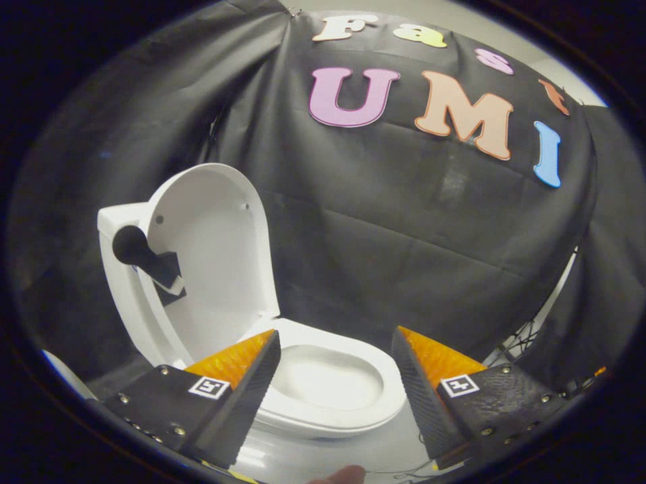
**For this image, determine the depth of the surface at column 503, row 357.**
754 mm

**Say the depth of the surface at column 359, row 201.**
660 mm

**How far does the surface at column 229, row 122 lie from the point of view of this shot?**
644 mm

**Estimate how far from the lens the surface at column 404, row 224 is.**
633 mm

